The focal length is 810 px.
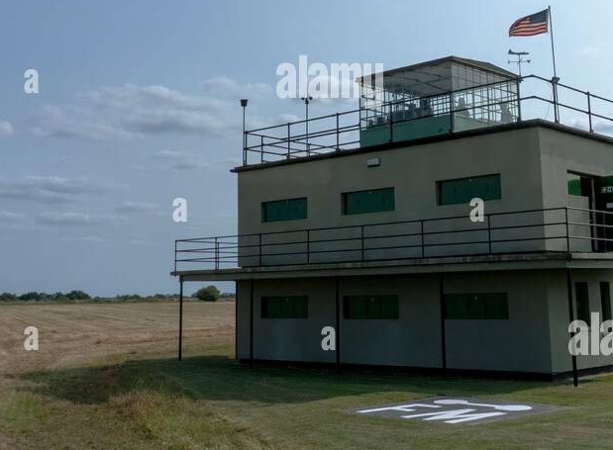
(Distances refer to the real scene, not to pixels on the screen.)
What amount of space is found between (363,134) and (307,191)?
289cm

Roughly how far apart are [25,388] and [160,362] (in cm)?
802

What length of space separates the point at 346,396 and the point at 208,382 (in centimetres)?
557

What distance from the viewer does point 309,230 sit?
28.3m

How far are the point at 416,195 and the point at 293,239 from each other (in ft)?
18.8

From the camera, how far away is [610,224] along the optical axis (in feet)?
83.6

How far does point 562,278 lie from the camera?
2288 cm

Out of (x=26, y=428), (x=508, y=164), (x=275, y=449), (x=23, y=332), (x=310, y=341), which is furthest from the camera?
(x=23, y=332)

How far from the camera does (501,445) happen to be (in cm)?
1307

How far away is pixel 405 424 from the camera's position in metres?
15.7

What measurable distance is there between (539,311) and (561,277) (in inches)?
47.8

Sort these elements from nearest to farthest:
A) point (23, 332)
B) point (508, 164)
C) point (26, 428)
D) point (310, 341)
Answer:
point (26, 428) < point (508, 164) < point (310, 341) < point (23, 332)

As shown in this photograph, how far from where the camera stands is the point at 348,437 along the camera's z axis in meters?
14.4

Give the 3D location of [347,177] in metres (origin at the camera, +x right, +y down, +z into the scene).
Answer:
(1.40, -1.64, 27.63)

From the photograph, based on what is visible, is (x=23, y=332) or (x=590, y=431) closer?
(x=590, y=431)

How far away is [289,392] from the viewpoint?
71.3 ft

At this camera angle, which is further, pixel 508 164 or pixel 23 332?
pixel 23 332

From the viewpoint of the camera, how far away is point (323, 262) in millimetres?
27798

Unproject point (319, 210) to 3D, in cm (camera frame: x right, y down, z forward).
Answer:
(47, -55, 2851)

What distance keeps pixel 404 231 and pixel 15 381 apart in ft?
42.7

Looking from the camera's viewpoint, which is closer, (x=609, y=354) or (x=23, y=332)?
(x=609, y=354)

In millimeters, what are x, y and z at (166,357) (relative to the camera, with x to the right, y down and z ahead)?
(-5706, 5363, 34324)

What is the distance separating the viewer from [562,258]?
20.9 metres
